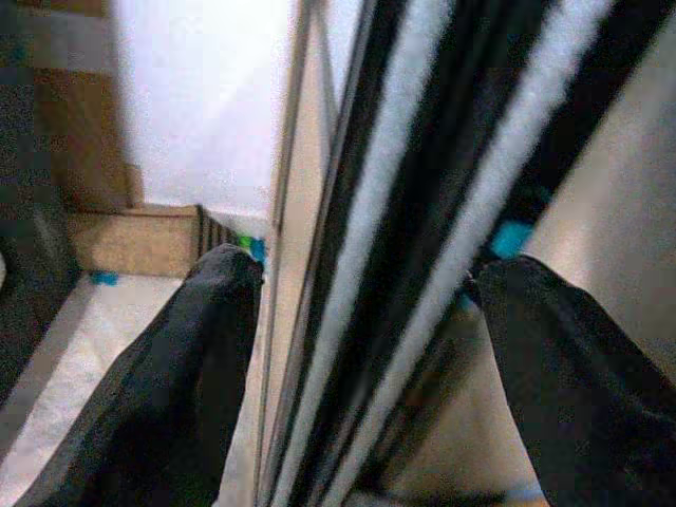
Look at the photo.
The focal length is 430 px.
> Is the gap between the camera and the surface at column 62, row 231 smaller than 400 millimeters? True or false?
False.
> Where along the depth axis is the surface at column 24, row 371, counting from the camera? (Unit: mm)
About 874 millimeters.
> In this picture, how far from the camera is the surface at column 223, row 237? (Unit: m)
About 1.137 meters.
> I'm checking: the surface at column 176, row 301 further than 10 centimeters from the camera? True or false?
False.
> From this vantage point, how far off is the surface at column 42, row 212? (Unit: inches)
About 34.1 inches.
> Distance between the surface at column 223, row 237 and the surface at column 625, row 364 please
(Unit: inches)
About 44.4 inches.
